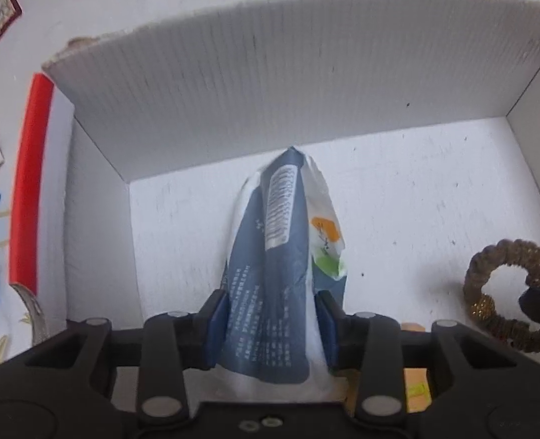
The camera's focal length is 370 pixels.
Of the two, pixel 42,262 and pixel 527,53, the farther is pixel 527,53.
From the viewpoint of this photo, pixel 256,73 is 16.4 cm away.
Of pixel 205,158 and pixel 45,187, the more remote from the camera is pixel 205,158.
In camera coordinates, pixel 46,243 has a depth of 11.2 cm.
